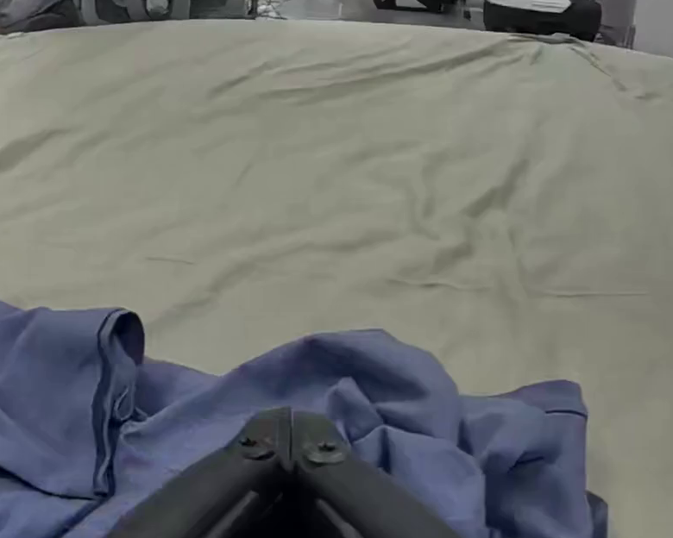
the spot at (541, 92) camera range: 0.635 metres
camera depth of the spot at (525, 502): 0.169 metres
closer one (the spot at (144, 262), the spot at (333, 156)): The spot at (144, 262)
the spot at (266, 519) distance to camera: 0.084 metres
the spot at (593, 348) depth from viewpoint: 0.290 metres
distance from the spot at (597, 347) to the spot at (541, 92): 0.474 metres
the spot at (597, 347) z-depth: 0.290 metres
